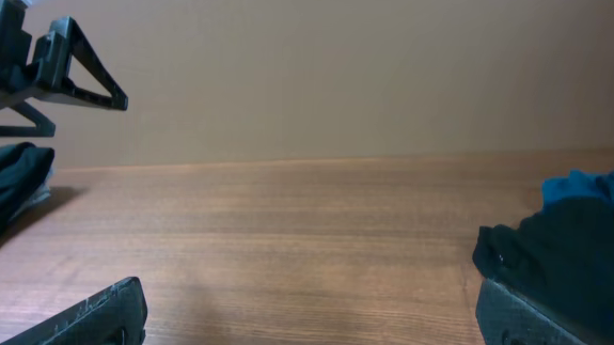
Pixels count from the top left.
Question: whats the distance to the black garment near [570, 260] from the gripper fingers
[A] 15.9 cm
[B] 32.2 cm
Answer: [B] 32.2 cm

